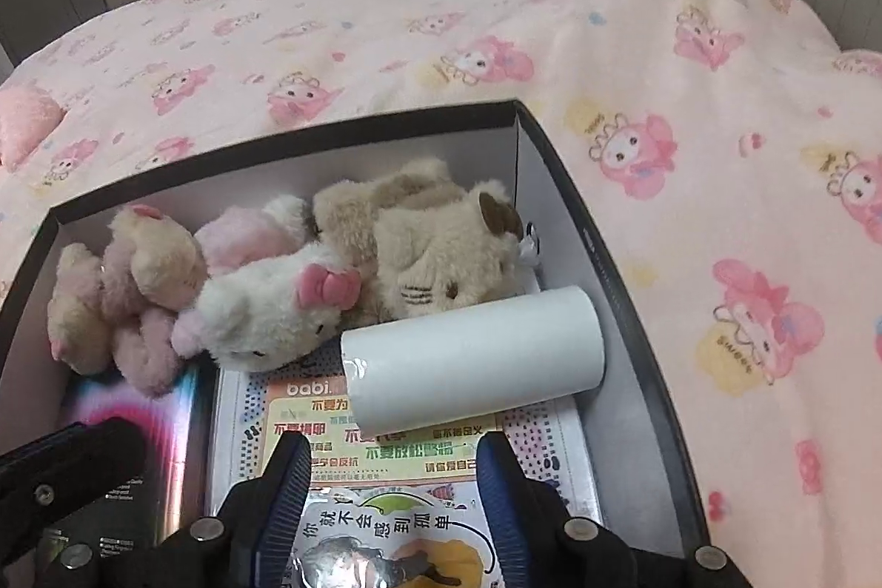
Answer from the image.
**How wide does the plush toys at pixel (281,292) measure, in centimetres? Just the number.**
4.8

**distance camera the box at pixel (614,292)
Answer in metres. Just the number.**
0.146

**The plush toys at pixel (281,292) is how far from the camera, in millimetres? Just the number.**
185

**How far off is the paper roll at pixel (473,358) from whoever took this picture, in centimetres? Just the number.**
16.6

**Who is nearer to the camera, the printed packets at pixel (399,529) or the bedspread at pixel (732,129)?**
printed packets

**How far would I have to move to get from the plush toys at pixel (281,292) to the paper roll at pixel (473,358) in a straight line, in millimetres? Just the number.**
82

